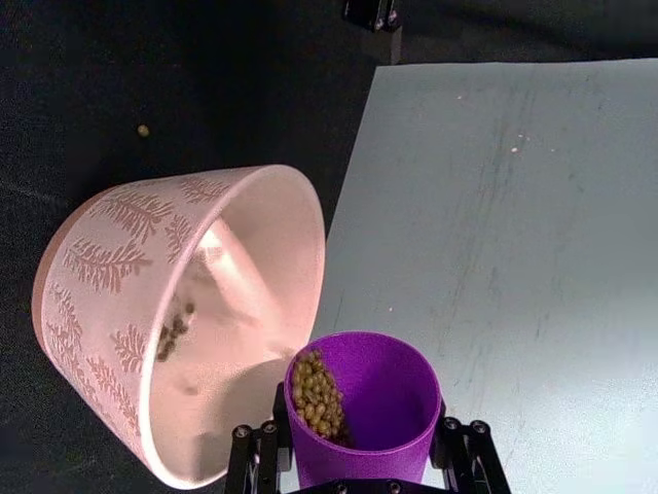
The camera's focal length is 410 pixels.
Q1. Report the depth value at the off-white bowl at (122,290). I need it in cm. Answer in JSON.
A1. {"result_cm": 12.6}

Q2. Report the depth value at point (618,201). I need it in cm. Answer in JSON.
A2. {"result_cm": 64.6}

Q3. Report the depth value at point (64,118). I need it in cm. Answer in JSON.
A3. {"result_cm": 15.5}

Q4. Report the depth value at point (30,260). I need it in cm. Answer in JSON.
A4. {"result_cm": 15.6}

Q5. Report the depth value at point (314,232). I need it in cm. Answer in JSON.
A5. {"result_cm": 21.2}

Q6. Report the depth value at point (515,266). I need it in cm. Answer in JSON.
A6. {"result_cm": 66.8}

